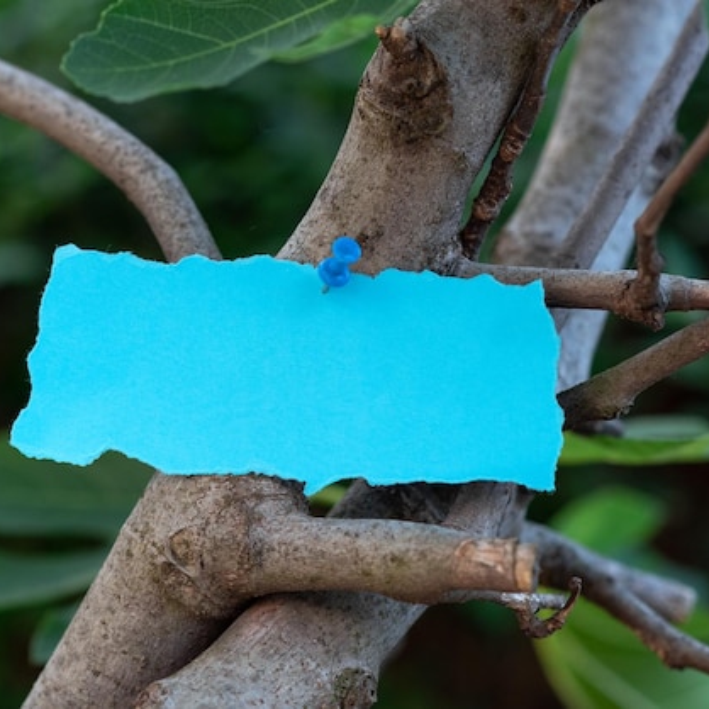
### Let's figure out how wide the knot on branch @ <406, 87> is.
2.3 centimetres

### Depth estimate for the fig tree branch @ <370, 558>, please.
43.8 centimetres

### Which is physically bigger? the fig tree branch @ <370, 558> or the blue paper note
the blue paper note

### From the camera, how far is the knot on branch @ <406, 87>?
46.2 centimetres

